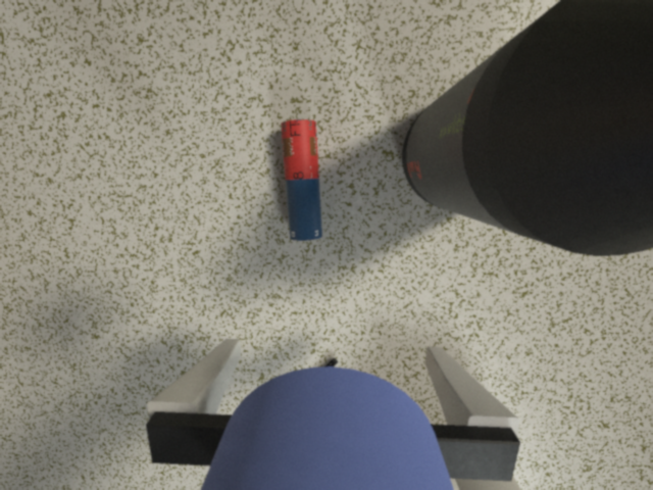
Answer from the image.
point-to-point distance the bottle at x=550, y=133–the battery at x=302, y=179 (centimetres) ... 13
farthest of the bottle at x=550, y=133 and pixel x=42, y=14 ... pixel x=42, y=14
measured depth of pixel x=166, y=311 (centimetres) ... 23
